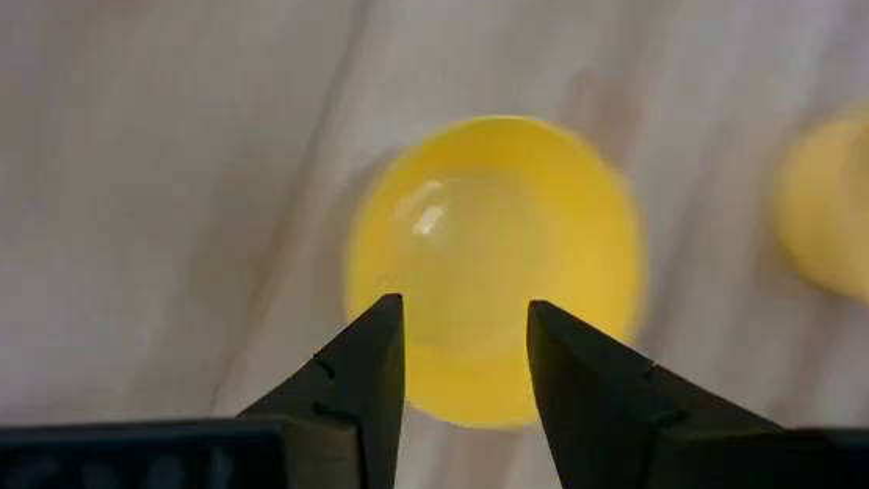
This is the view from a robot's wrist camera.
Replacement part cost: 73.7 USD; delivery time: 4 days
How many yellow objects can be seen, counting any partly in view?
Two
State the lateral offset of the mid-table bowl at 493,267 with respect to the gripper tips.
20 millimetres right
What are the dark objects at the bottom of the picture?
The gripper's fingers
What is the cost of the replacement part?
The replacement part costs 73.7 USD.
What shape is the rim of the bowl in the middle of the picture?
The rim is round.
